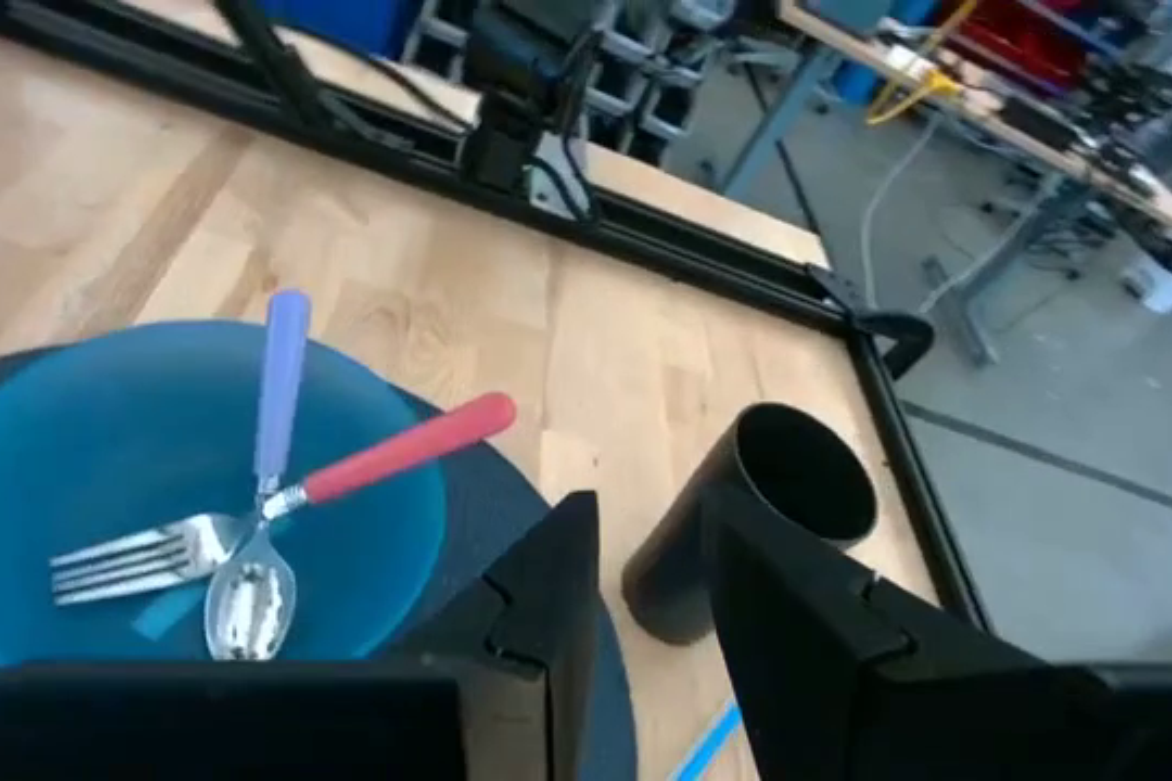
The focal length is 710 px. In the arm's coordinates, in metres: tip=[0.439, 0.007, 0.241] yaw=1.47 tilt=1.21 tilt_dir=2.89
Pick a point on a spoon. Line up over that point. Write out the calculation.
Spoon: at (255, 602)
Spot straight below the gripper: below the image
Offset right in the image ≈ -0.069 m
Offset up in the image ≈ 0.084 m
Image right, in the arm's axes = (cos(yaw), sin(yaw)) = (cos(1.47), sin(1.47)) = (0.101, 0.995)
Image up, in the arm's axes = (-sin(yaw), cos(yaw)) = (-0.995, 0.101)
Move = offset right × image right + offset up × image up = -0.069 × (0.101, 0.995) + 0.084 × (-0.995, 0.101) = (-0.091, -0.060) m
New position = tip + move = (0.439, 0.007) + (-0.091, -0.060) = (0.348, -0.053) m
Distance to move = √((-0.091)² + (-0.060)²) = 0.109 m
Lined up before the move (within 0.02 m)? 0.109 ≥ 0.02, so no
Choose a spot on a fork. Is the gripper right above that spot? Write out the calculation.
Fork: at (131, 558)
Spot straight below the gripper: below the image
Offset right in the image ≈ -0.121 m
Offset up in the image ≈ 0.095 m
Image right, in the arm's axes = (cos(yaw), sin(yaw)) = (cos(1.47), sin(1.47)) = (0.101, 0.995)
Image up, in the arm's axes = (-sin(yaw), cos(yaw)) = (-0.995, 0.101)
Move = offset right × image right + offset up × image up = -0.121 × (0.101, 0.995) + 0.095 × (-0.995, 0.101) = (-0.107, -0.111) m
New position = tip + move = (0.439, 0.007) + (-0.107, -0.111) = (0.332, -0.104) m
Distance to move = √((-0.107)² + (-0.111)²) = 0.154 m
Lined up (within 0.02 m)? 0.154 ≥ 0.02, so no
